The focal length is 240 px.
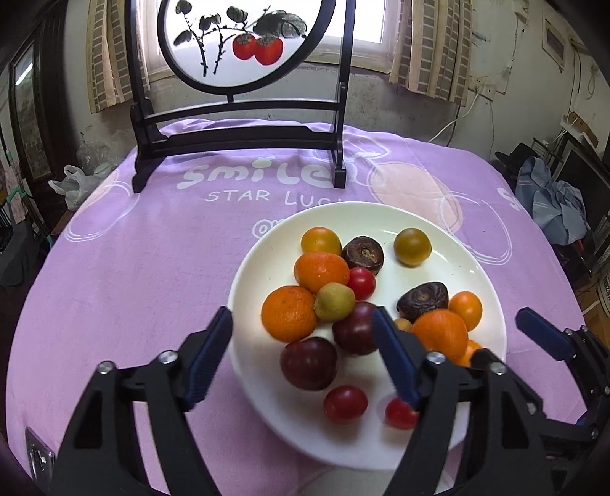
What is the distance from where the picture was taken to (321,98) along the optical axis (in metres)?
0.82

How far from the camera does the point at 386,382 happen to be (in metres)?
0.16

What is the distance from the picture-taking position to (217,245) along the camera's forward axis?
24.8cm

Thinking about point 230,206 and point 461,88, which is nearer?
point 230,206

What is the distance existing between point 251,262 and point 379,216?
0.501ft

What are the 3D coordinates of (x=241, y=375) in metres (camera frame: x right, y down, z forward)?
(-0.038, 0.080, 0.133)

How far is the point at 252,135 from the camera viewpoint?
0.35 meters

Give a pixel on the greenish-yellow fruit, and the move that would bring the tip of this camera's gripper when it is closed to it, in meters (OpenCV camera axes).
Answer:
(334, 302), offset (0.022, -0.002, 0.017)

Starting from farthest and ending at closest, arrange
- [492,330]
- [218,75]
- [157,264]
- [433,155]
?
[433,155] → [218,75] → [157,264] → [492,330]

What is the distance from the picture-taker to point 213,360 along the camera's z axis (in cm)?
8.5

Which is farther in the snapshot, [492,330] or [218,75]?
[218,75]

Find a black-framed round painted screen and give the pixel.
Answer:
(236, 42)

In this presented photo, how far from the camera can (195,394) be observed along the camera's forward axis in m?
0.06

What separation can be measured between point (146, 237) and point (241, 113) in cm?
85.4

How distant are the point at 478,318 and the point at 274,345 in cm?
18.5

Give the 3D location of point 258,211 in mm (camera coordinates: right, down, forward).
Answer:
(-52, -49, 281)

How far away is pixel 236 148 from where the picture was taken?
0.36 m

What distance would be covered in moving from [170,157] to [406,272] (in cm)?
46.8

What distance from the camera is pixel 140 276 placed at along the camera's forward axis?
0.703ft
